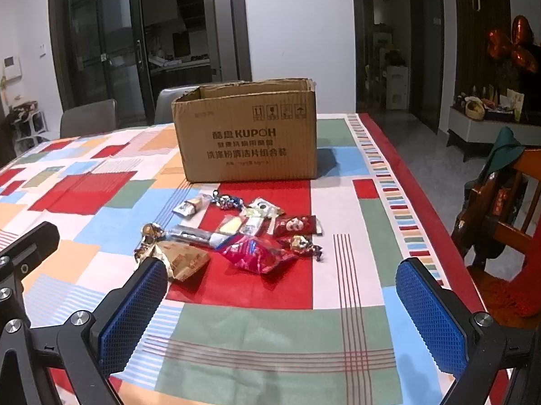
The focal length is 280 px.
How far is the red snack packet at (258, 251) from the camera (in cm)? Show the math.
Actual span ≈ 3.6 cm
Endpoints: (250, 271), (263, 241)
Span in pixels = √((263 − 250)² + (271 − 241)²) = 33 px
Distance = focal length × actual span ÷ span in pixels = 280 × 3.6 ÷ 33 = 30.5 cm
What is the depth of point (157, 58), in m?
3.488
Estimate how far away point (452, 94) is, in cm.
221.6
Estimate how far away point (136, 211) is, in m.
0.423
